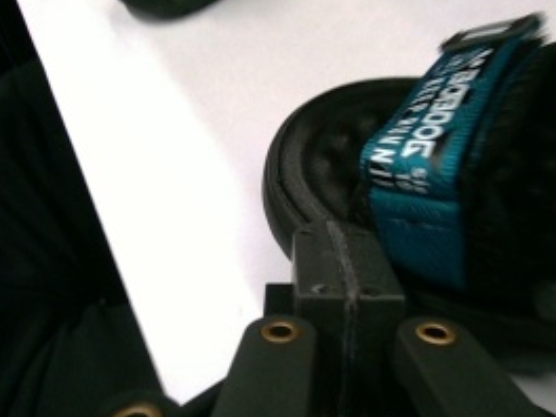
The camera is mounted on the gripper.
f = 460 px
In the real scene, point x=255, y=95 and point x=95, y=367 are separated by 0.18m, point to point.
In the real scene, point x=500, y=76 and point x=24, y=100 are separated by 0.39m, point to point.
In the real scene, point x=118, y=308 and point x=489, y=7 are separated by 0.27m, point to point.
